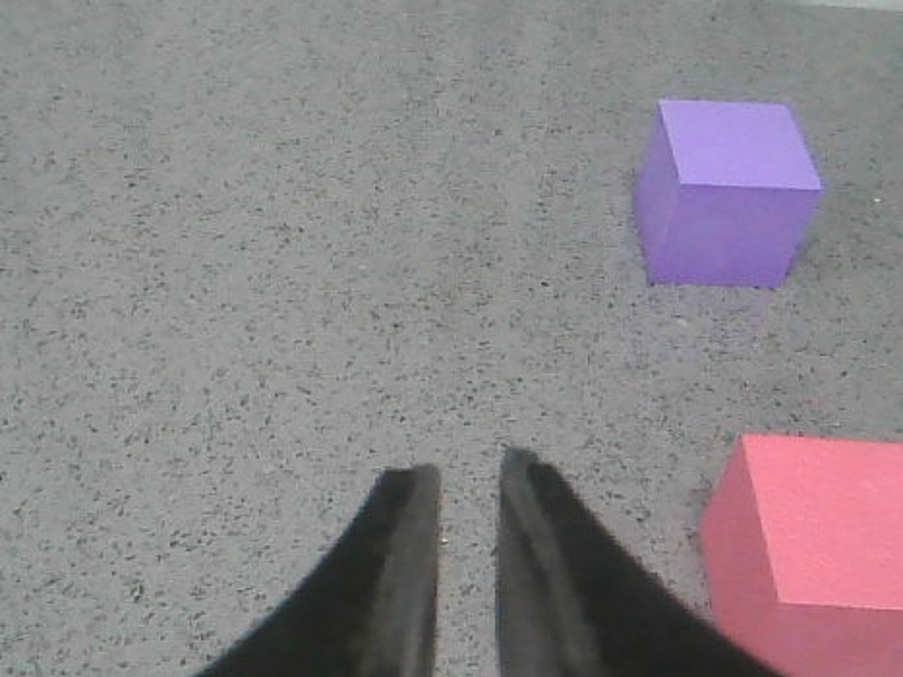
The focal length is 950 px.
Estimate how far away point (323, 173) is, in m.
0.481
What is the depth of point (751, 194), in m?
0.401
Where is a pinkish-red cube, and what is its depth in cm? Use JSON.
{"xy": [840, 583], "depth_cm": 27.7}
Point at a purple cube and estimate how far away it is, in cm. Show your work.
Pixel: (728, 184)
Edges: (724, 283), (731, 103)
Size in the image = √((731 - 724)² + (283 - 103)²) = 180 px
Physical size ≈ 8.2 cm
Distance = focal length × physical size / size in the image = 950 × 8.2 / 180 = 43.3 cm
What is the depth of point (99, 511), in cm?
34.3
